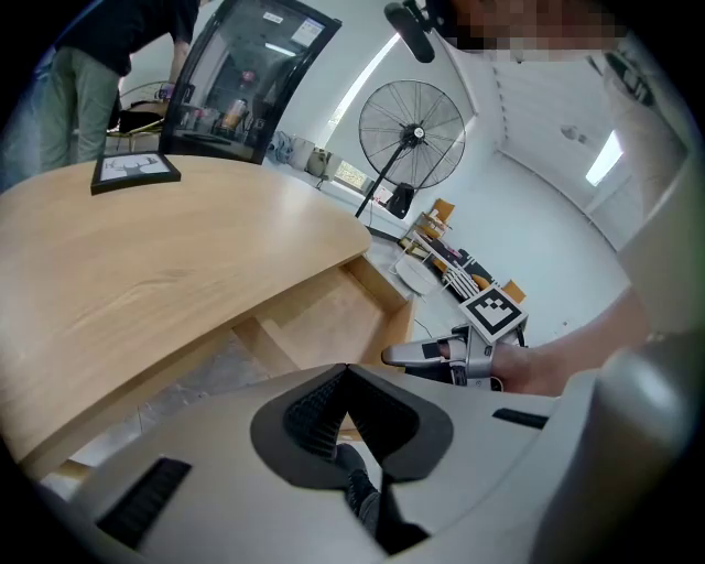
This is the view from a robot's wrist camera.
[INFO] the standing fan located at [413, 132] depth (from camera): 846 millimeters.
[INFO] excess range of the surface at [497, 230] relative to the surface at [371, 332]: 1956 millimeters.
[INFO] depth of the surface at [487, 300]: 174 millimeters.
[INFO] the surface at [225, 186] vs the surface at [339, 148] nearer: The surface at [225, 186].
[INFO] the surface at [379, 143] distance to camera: 935 millimeters.
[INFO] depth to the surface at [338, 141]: 1275 millimeters.
